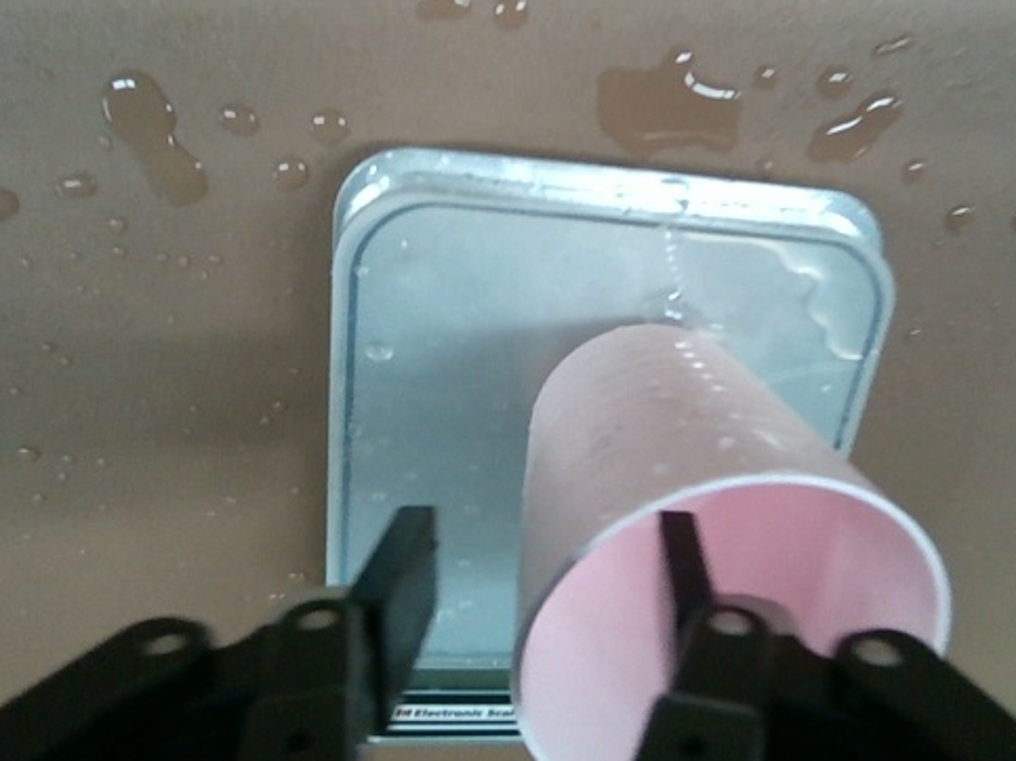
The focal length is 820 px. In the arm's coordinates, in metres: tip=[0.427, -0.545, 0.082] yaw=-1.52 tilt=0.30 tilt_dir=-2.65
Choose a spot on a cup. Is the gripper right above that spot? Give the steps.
Cup: at (655, 434)
Spot straight below the gripper: (544, 584)
Error right in the picture ≈ 0.021 m
Error up in the picture ≈ 0.037 m
Picture right, in the arm's axes = (cos(yaw), sin(yaw)) = (cos(-1.52), sin(-1.52)) = (0.051, -0.999)
Picture up, in the arm's axes = (-sin(yaw), cos(yaw)) = (0.999, 0.051)
Move = error right × picture right + error up × picture up = 0.021 × (0.051, -0.999) + 0.037 × (0.999, 0.051) = (0.038, -0.019) m
Target = tip + move = (0.427, -0.545) + (0.038, -0.019) = (0.465, -0.564) m
Length of the move = √(0.038² + (-0.019)²) = 0.042 m
Lined up (within 0.02 m)? 0.042 ≥ 0.02, so no
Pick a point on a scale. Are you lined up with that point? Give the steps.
Scale: at (442, 310)
Spot straight below the gripper: (544, 584)
Error right in the picture ≈ -0.019 m
Error up in the picture ≈ 0.040 m
Picture right, in the arm's axes = (cos(yaw), sin(yaw)) = (cos(-1.52), sin(-1.52)) = (0.051, -0.999)
Picture up, in the arm's axes = (-sin(yaw), cos(yaw)) = (0.999, 0.051)
Move = error right × picture right + error up × picture up = -0.019 × (0.051, -0.999) + 0.040 × (0.999, 0.051) = (0.039, 0.021) m
Target = tip + move = (0.427, -0.545) + (0.039, 0.021) = (0.466, -0.524) m
Length of the move = √(0.039² + 0.021²) = 0.044 m
Lined up (within 0.02 m)? 0.044 ≥ 0.02, so no
